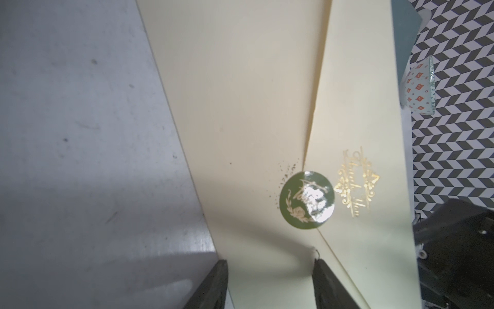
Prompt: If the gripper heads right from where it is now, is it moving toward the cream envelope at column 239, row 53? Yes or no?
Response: no

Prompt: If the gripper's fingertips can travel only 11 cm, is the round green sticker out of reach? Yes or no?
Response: no

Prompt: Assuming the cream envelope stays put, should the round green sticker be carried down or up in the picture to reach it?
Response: up

